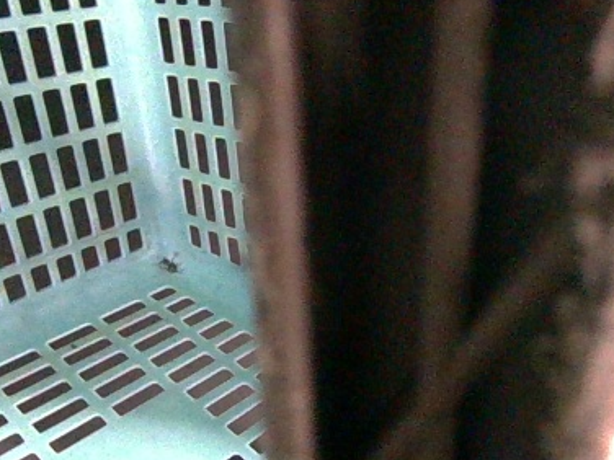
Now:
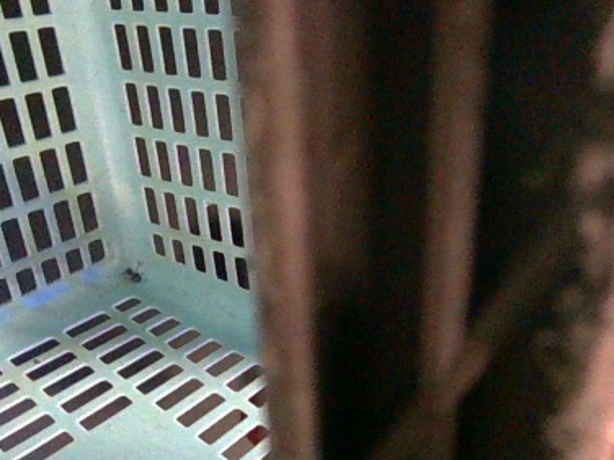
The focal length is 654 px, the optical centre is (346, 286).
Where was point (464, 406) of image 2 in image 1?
on the gripper
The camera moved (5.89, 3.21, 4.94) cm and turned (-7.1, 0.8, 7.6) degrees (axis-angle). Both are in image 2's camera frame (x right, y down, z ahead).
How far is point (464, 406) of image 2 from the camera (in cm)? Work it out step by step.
In image 1: it moves with the camera, so can't triangulate
Estimated depth ~ 5.7 cm
